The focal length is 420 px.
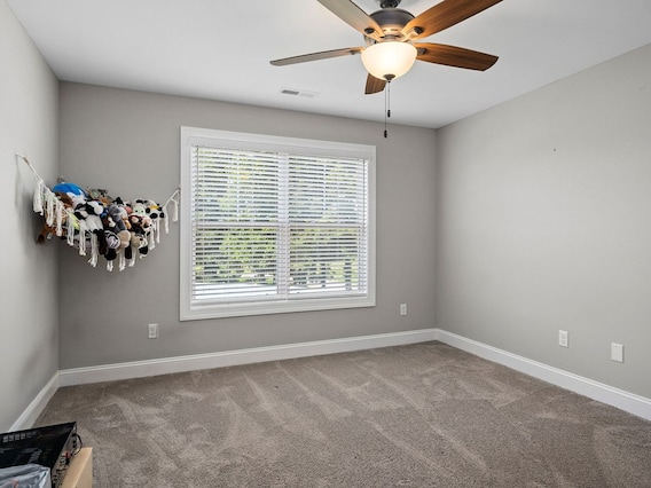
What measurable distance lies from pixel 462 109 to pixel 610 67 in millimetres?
1360

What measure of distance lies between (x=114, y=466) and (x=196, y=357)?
163cm

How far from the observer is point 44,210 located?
2808 millimetres

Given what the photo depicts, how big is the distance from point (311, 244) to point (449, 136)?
2.02 m

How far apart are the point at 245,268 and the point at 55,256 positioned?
5.15 ft

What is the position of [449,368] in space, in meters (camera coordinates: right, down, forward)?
(1.16, 1.16, 3.89)

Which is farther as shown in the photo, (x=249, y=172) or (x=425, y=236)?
(x=425, y=236)

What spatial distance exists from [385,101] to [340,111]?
0.54 metres

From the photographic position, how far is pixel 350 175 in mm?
4560

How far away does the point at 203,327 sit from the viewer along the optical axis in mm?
3929

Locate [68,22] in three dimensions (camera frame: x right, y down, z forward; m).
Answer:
(-1.57, -1.36, 2.58)

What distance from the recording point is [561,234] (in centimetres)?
346

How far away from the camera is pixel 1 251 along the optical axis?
2.31 m

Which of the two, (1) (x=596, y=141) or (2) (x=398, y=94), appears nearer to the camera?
(1) (x=596, y=141)

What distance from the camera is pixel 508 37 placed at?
8.83ft

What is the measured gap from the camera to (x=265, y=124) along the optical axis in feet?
13.6

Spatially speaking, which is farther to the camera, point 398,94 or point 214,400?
point 398,94

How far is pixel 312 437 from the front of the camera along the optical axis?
2.60 metres

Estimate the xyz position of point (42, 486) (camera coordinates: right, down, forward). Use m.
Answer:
(-0.93, 0.79, 1.38)

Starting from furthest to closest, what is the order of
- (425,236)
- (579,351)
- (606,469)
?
(425,236)
(579,351)
(606,469)

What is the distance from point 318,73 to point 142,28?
4.22 feet

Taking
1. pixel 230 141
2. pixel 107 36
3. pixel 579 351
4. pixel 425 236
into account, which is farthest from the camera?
pixel 425 236

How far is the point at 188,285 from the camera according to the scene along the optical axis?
386 cm
